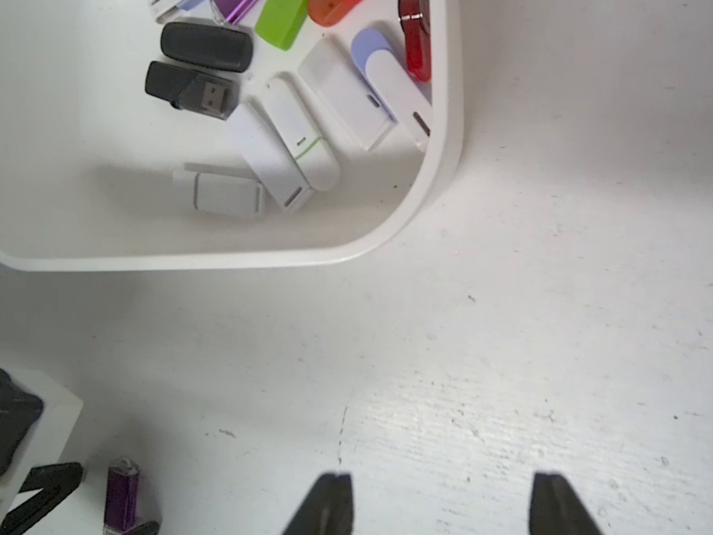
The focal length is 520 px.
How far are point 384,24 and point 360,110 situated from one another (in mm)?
39

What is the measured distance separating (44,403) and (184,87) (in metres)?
0.145

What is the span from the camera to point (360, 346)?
0.257 metres

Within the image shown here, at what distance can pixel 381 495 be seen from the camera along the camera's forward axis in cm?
26.2

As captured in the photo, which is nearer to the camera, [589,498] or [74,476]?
[589,498]

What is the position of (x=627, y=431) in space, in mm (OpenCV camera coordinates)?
(112, 62, 209)

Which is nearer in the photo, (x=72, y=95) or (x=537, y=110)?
(x=537, y=110)

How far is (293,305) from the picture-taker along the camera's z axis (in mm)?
270

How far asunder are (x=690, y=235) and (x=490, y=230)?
0.079 m

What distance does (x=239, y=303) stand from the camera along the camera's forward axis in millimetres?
284

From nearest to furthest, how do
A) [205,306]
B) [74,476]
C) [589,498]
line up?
[589,498]
[205,306]
[74,476]

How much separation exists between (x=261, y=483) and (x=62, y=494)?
11.9 centimetres

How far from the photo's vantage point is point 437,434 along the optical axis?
0.804 feet

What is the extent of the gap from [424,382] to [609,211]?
0.108 metres

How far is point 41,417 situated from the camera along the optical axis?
0.237m

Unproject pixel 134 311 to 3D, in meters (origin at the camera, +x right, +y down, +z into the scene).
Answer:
(-0.120, 0.020, 0.316)

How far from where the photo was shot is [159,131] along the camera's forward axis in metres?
0.295

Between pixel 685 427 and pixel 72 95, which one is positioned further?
pixel 72 95

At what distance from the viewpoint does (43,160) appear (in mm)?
310

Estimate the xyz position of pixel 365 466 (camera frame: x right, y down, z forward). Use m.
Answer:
(0.007, 0.086, 0.263)

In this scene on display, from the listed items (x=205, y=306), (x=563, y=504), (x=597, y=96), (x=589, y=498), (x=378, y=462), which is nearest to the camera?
(x=563, y=504)

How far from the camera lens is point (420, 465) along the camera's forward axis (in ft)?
0.822

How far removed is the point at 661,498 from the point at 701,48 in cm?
16.7
